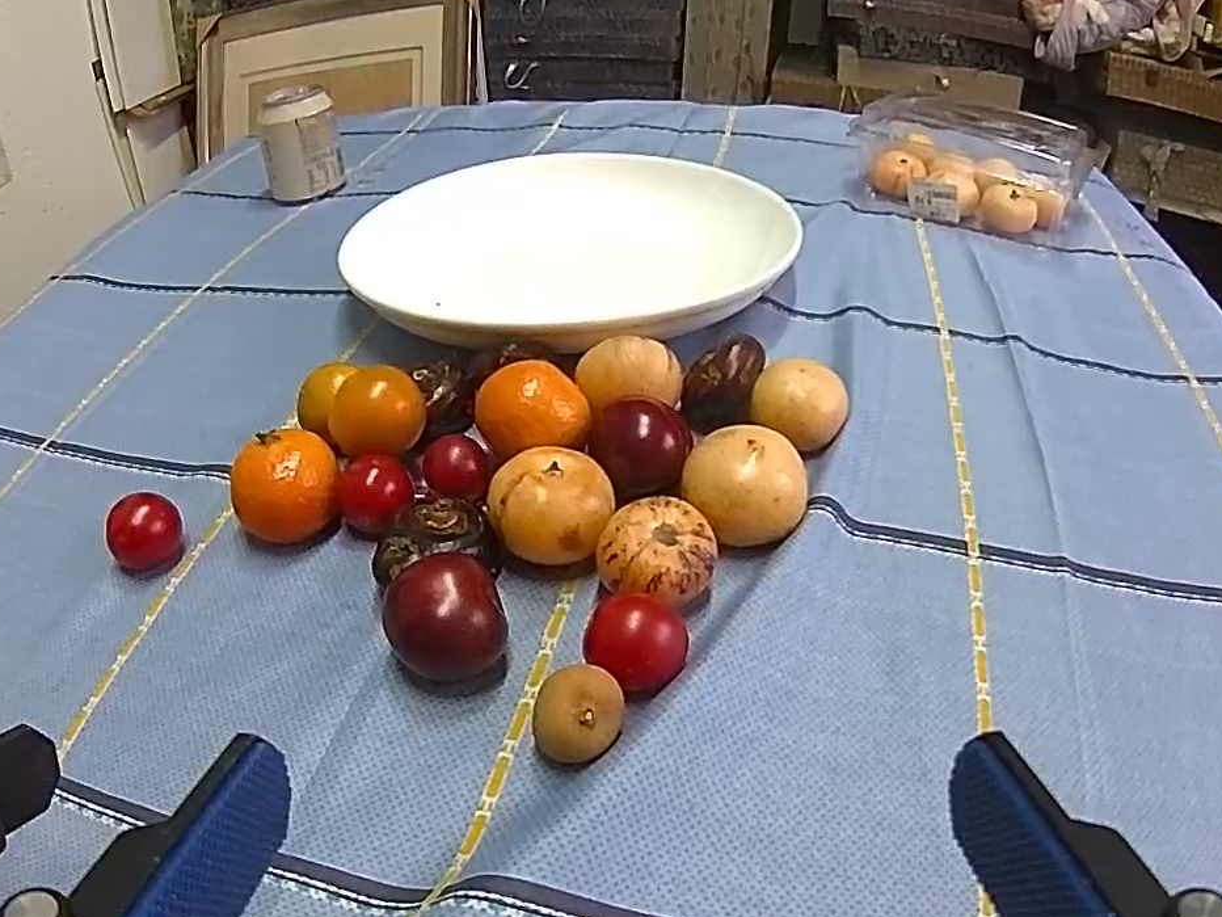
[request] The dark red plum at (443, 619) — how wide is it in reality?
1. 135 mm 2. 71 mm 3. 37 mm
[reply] 3
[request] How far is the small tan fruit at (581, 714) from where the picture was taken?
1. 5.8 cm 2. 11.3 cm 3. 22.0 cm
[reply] 3
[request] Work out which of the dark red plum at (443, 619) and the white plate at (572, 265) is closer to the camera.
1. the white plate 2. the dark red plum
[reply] 2
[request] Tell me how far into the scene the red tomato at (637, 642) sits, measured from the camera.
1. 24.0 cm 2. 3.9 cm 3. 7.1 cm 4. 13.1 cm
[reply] 1
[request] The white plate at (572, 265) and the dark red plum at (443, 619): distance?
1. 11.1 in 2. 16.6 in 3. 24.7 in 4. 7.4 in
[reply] 1
